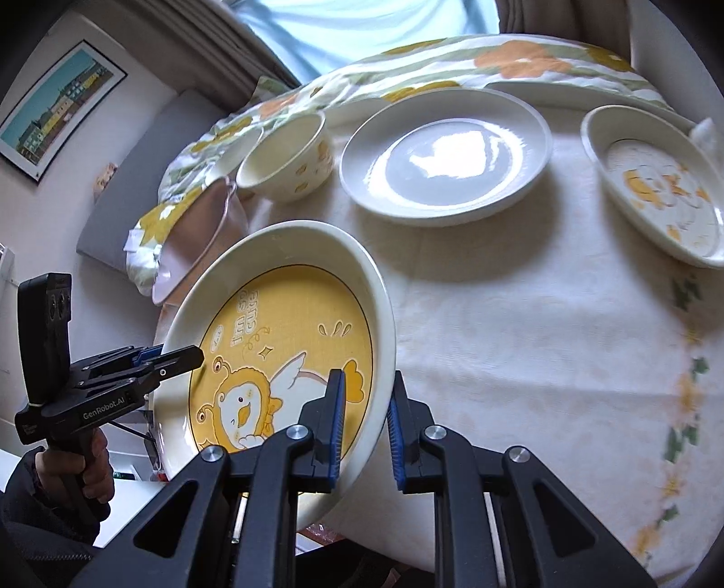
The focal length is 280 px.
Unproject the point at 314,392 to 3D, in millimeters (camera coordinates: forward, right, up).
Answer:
(144, -26, -46)

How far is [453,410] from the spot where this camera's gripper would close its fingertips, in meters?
0.06

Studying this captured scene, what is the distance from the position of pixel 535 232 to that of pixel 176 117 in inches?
63.78

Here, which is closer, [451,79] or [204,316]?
[204,316]

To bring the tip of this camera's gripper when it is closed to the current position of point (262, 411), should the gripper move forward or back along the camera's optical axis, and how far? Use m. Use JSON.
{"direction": "forward", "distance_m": 0.025}

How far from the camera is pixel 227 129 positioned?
983mm

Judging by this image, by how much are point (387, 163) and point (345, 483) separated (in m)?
0.26

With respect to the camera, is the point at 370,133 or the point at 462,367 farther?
the point at 370,133

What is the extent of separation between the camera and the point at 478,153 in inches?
7.80

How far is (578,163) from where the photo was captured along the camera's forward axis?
152 millimetres

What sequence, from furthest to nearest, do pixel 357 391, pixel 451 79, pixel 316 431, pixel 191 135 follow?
1. pixel 191 135
2. pixel 451 79
3. pixel 357 391
4. pixel 316 431

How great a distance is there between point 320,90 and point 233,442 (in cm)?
105.7

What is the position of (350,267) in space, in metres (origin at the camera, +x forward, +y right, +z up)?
(0.146, -0.007, 0.021)

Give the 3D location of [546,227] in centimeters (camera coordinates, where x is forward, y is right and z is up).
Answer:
(15.4, 12.5, 5.5)

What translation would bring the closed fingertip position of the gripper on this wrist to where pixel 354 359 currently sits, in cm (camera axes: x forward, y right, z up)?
(1.0, -0.6, 1.1)

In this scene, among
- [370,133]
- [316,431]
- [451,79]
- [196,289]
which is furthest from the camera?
[451,79]

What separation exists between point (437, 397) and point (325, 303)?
0.282 feet

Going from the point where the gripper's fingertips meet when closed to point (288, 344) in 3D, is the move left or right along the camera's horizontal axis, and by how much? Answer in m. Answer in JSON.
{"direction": "left", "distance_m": 0.046}

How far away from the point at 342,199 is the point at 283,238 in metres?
0.10

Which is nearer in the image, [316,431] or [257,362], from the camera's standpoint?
[316,431]

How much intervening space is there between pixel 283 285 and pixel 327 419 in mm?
119

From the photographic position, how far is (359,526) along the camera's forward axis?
5.43 inches

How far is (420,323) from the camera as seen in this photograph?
0.17 metres

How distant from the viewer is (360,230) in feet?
0.73

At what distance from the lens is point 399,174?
8.96 inches

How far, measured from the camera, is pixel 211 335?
0.662 feet

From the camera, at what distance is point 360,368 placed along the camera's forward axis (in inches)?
5.33
